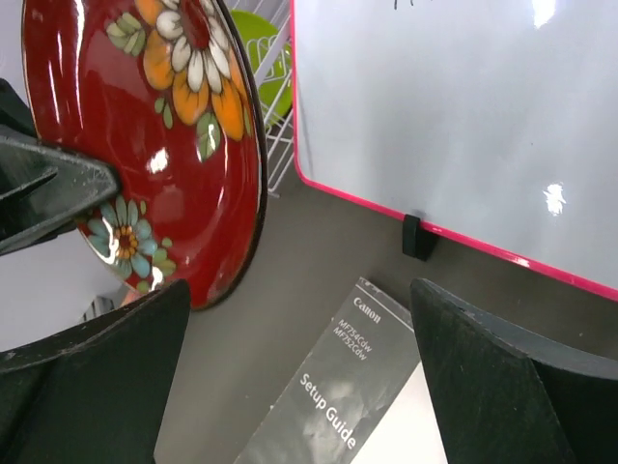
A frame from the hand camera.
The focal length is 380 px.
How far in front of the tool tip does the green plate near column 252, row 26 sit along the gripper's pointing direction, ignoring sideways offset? The green plate near column 252, row 26 lies ahead of the gripper tips, along the gripper axis, by 43.5 centimeters.
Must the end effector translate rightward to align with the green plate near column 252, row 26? nope
